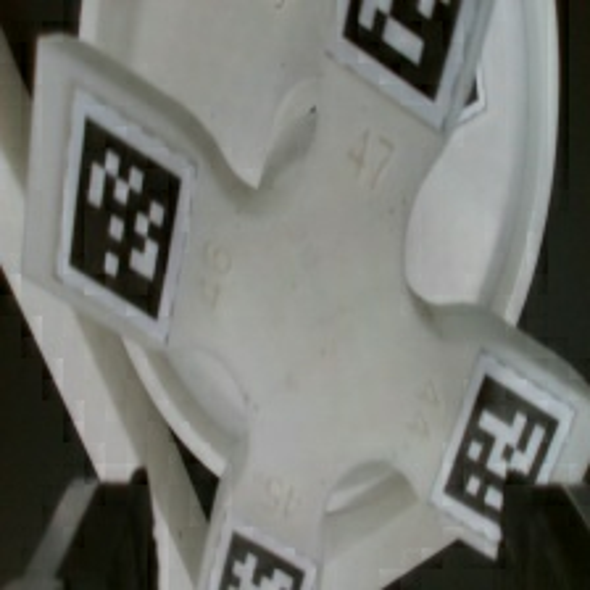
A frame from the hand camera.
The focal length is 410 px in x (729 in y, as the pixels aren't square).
The segment joining the surface at (507, 243) and the surface at (3, 183) has a length of 221mm.
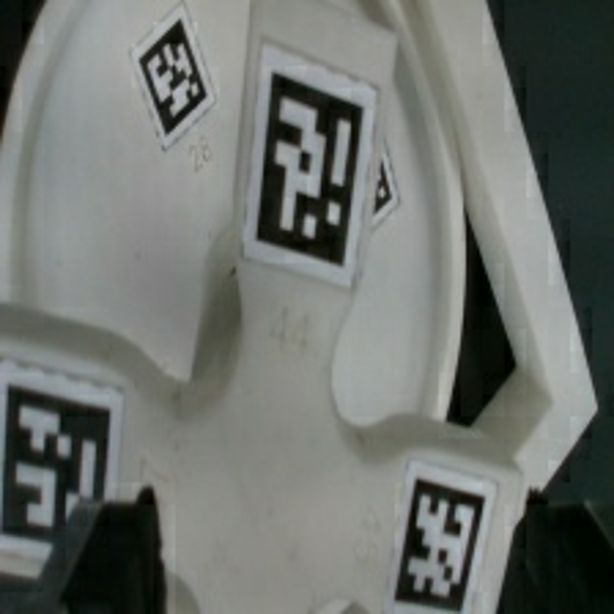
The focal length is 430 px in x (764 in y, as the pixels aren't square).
The segment joining the surface at (308, 478) and the surface at (163, 360) has a length of 120mm.
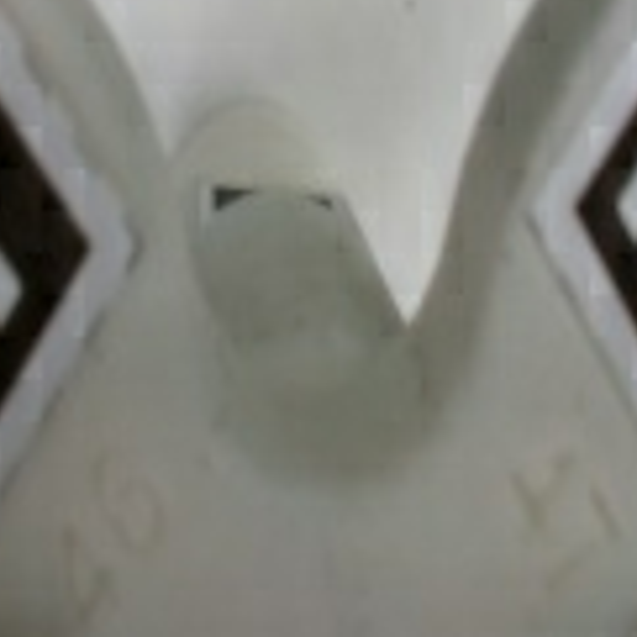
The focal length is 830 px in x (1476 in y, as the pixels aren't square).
The segment joining the surface at (402, 407) and the surface at (355, 160) has a length of 108mm.
